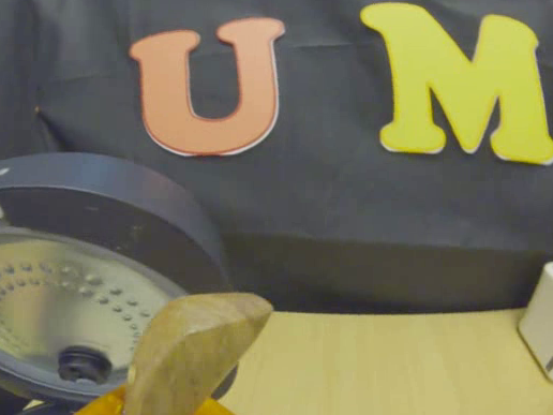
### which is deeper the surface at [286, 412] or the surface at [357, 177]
surface at [357, 177]

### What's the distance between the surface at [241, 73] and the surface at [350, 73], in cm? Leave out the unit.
20.3

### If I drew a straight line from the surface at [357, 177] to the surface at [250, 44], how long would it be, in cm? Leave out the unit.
33.5

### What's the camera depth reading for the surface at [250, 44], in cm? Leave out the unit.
61.4

